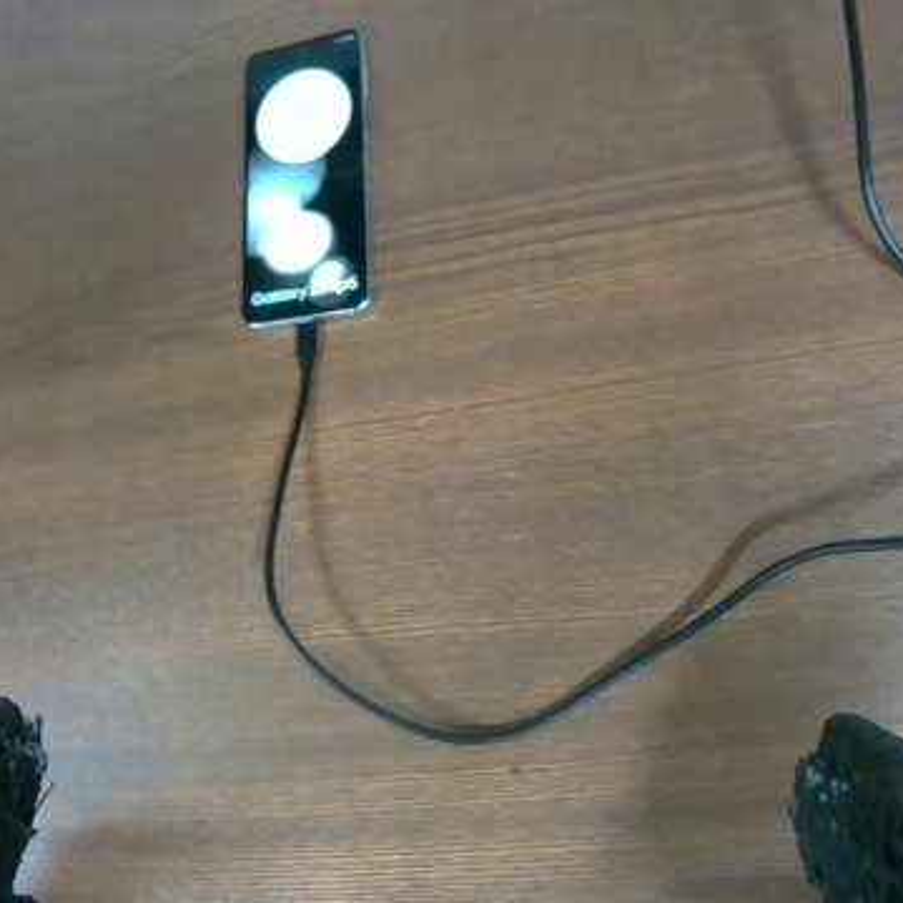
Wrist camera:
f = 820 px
Determine the left-right offset of the phone at pixel [302, 76] from the fingertips. Use meters.
Answer: Left: 0.072 m.
Looking at this wrist-camera photo, should the end effector go up or down to be pointed right at the phone at pixel [302, 76]?
Answer: Up.
